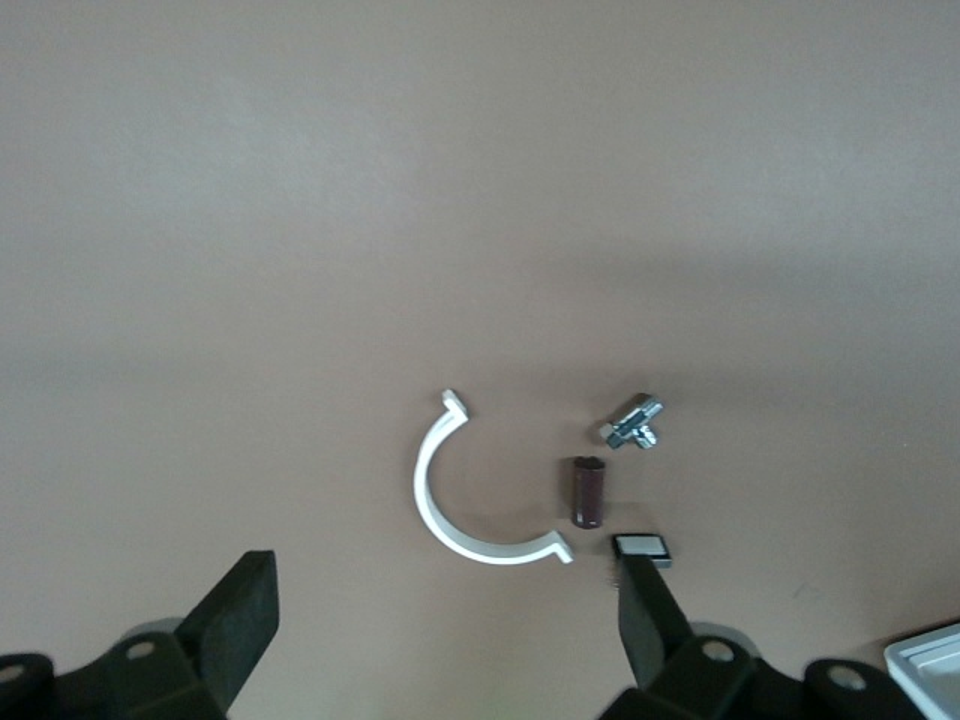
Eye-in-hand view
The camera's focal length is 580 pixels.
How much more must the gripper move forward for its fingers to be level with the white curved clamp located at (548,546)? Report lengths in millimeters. 374
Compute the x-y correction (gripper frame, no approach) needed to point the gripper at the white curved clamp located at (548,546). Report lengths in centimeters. 7.0 right, 14.1 down
